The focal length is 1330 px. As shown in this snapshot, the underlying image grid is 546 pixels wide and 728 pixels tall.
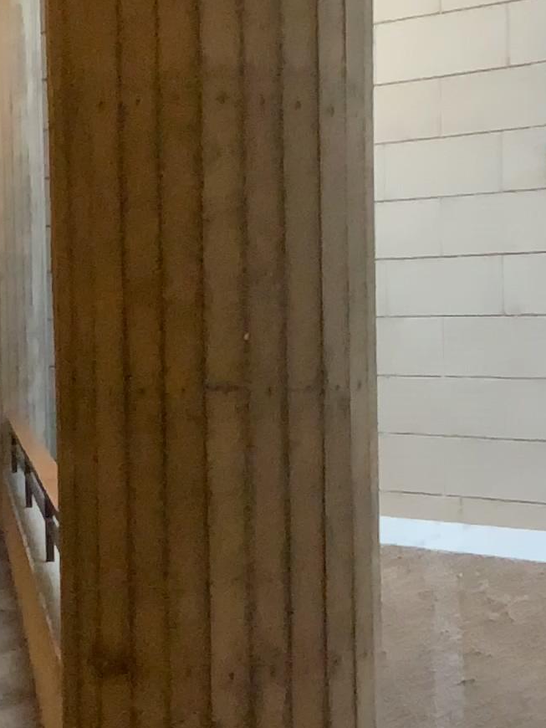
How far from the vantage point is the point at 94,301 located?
6.71 ft

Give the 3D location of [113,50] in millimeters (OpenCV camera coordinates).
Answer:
(-243, -475, 2012)

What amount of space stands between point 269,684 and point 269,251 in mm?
654

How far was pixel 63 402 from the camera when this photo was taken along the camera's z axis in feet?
6.98

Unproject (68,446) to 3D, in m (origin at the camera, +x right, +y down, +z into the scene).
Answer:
(-0.32, 0.13, 2.11)

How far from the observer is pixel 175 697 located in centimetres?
202

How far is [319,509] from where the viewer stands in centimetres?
205

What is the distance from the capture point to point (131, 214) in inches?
79.1

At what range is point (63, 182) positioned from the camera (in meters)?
2.08

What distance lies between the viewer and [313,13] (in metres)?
2.01

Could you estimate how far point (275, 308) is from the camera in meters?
2.00

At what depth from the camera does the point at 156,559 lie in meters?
2.02

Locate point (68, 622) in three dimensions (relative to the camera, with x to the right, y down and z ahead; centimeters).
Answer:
(-32, 41, 210)
